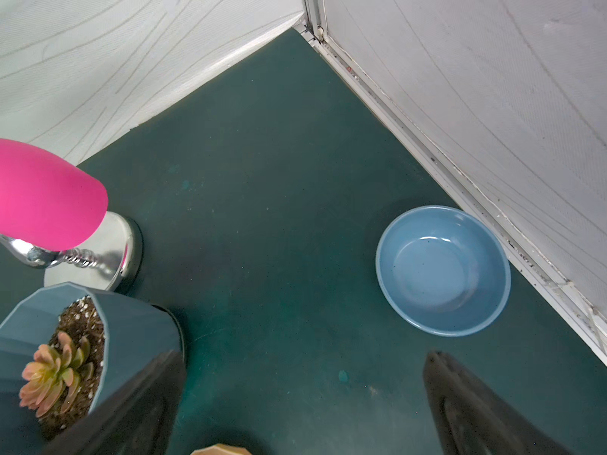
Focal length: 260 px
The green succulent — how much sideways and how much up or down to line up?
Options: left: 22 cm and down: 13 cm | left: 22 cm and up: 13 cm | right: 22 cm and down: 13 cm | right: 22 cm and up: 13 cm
left: 22 cm and down: 13 cm
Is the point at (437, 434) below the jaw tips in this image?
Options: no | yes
yes
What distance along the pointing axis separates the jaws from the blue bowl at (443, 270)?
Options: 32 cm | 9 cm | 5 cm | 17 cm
17 cm
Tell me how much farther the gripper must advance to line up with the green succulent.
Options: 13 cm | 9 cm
9 cm
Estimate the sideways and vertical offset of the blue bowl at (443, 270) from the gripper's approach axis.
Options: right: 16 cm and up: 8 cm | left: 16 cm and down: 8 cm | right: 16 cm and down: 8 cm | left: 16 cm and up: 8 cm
right: 16 cm and down: 8 cm
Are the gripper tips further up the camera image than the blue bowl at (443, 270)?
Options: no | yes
no
